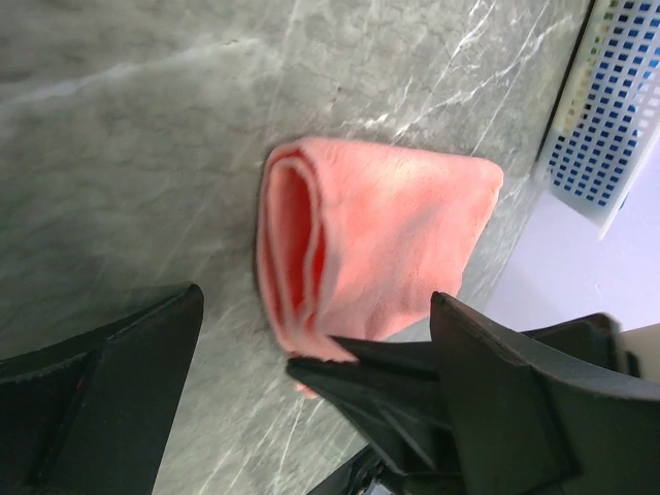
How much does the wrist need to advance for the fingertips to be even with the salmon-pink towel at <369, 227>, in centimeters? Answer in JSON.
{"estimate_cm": 5.8}

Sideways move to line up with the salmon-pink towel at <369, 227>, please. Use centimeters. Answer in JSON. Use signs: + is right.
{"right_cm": 2.6}

